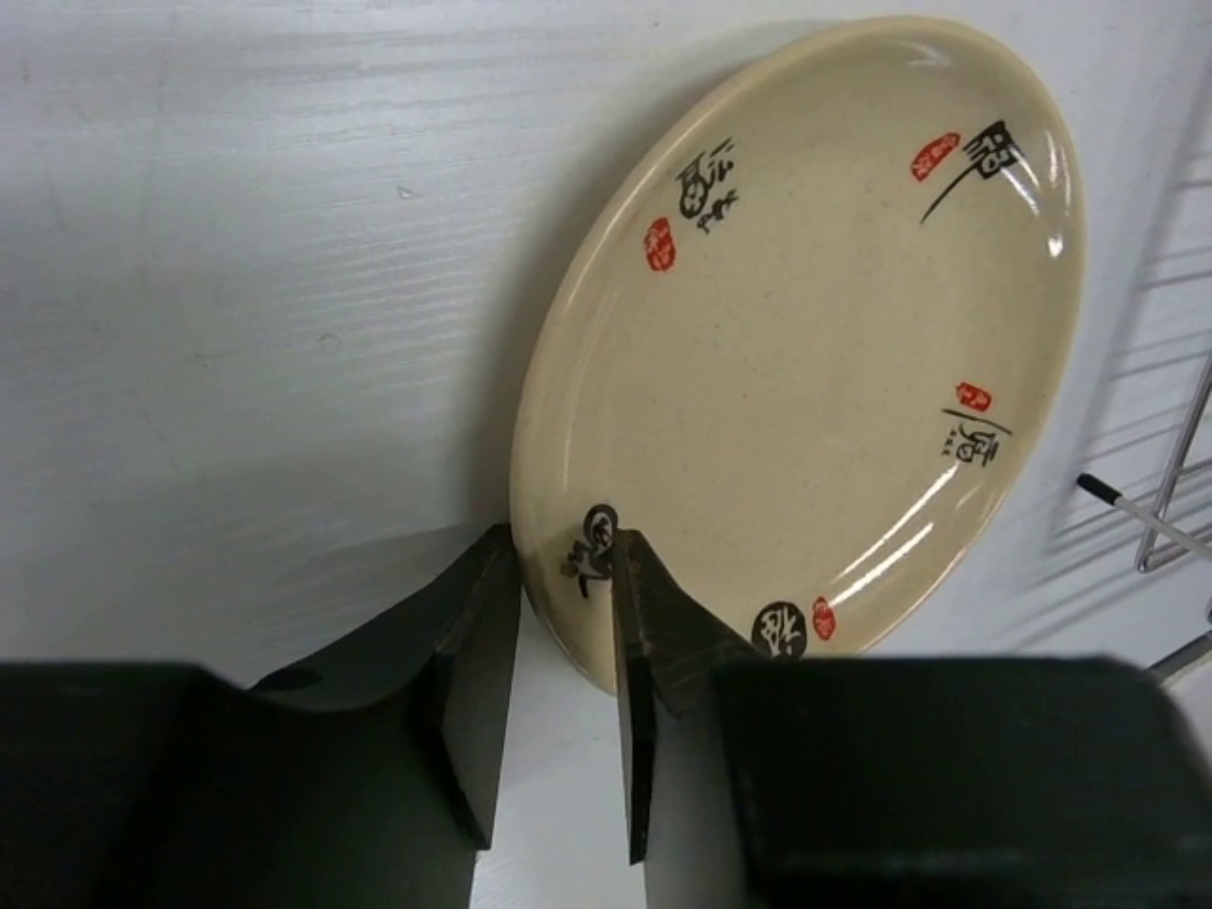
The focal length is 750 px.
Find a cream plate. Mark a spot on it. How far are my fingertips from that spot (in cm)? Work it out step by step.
Where the fingertips would meet: at (564, 545), depth: about 14.9 cm
Cream plate: at (802, 351), depth: about 16.0 cm
Ahead = object depth - fingertip depth = 16.0 - 14.9 = 1.1 cm
Right of the fingertips: about 5.1 cm
Down from the fingertips: about -4.1 cm
Distance = sqrt(ahead^2 + right^2 + down^2) = sqrt(1.1^2 + 5.1^2 + (-4.1)^2) = 6.6 cm
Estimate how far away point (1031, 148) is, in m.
0.154
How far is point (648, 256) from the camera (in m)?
0.130
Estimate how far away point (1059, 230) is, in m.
0.171
